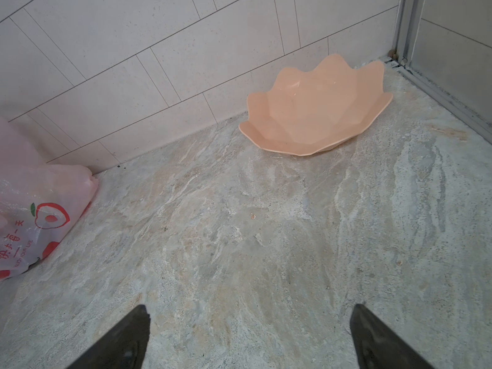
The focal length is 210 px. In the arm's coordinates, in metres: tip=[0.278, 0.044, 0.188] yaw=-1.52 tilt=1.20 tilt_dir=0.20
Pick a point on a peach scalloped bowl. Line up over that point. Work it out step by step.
Peach scalloped bowl: at (320, 106)
Going straight down, the gripper lands at: (304, 356)
Error right in the picture ≈ 0.107 m
Error up in the picture ≈ 0.380 m
Picture right, in the arm's axes = (cos(yaw), sin(yaw)) = (cos(-1.52), sin(-1.52)) = (0.051, -0.999)
Picture up, in the arm's axes = (-sin(yaw), cos(yaw)) = (0.999, 0.051)
Move = error right × picture right + error up × picture up = 0.107 × (0.051, -0.999) + 0.380 × (0.999, 0.051) = (0.385, -0.088) m
Goal = tip + move = (0.278, 0.044) + (0.385, -0.088) = (0.663, -0.044) m
Length of the move = √(0.385² + (-0.088)²) = 0.395 m
Already lined up (within 0.02 m)? 0.395 ≥ 0.02, so no
